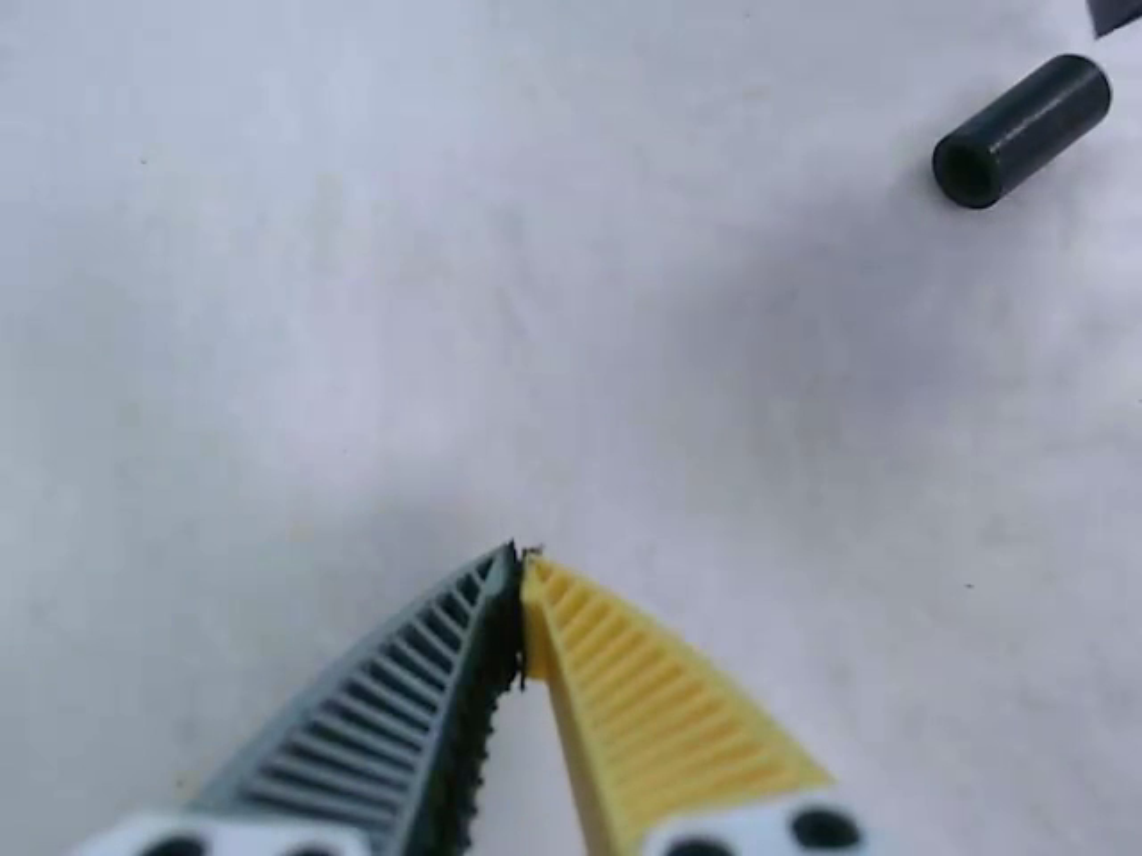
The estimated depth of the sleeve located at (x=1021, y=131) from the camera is 0.169 metres.
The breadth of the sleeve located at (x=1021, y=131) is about 0.017 metres.
